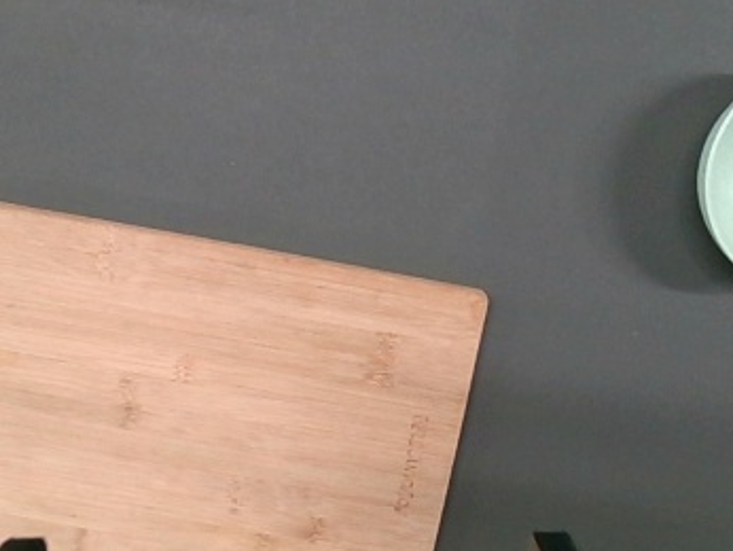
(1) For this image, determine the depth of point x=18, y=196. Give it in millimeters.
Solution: around 510 millimeters
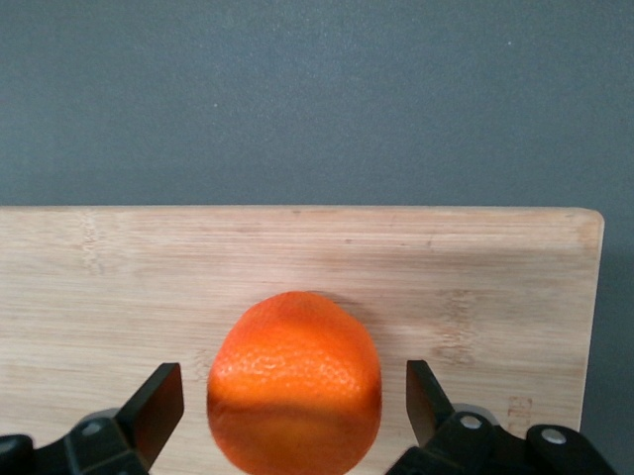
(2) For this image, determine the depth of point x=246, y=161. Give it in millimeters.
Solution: around 185 millimeters
